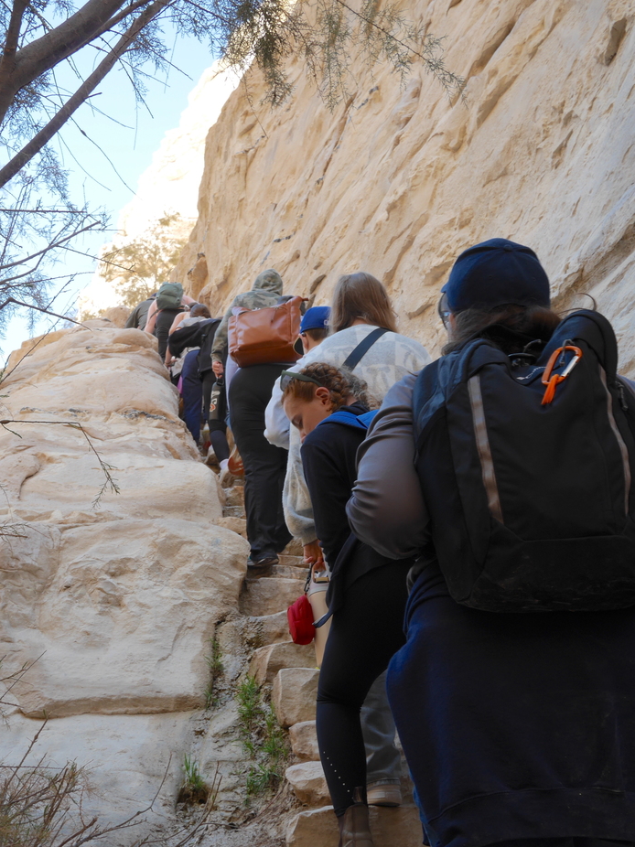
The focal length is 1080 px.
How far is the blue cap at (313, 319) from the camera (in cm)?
472.0
